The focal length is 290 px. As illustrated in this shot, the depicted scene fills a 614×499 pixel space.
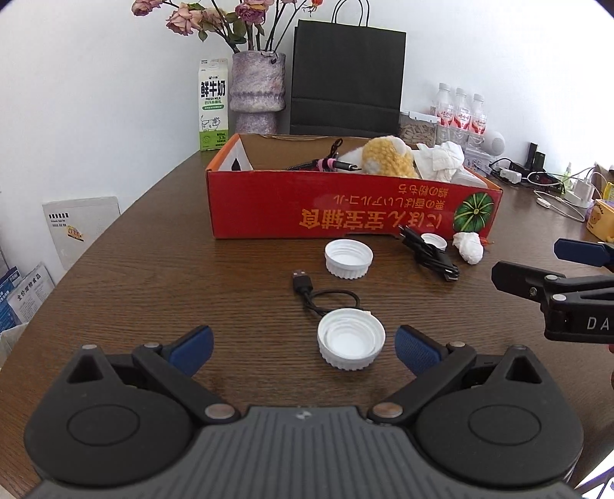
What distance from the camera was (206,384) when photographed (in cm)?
14.8

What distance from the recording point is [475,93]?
0.642 metres

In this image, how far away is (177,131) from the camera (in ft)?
2.318

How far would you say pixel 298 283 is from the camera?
0.222m

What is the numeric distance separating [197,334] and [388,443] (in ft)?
0.326

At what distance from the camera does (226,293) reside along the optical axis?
21.8cm

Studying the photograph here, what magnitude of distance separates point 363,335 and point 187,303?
13.0 cm

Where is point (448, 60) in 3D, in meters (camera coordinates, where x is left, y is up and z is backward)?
(-0.407, 0.556, -0.597)

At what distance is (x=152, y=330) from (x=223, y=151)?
212 millimetres

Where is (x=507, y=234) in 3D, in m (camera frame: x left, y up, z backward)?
(-0.299, 0.033, -0.346)

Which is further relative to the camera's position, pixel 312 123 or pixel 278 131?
pixel 278 131

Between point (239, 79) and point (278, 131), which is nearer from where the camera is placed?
point (239, 79)

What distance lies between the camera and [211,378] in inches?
5.99

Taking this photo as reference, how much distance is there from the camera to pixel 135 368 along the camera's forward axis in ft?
0.261

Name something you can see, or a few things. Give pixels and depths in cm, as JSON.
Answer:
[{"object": "bench", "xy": [153, 276], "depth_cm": 22.7}]

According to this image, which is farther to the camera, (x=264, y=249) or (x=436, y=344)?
(x=264, y=249)

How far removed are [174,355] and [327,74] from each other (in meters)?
0.649

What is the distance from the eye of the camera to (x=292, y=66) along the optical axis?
604 mm
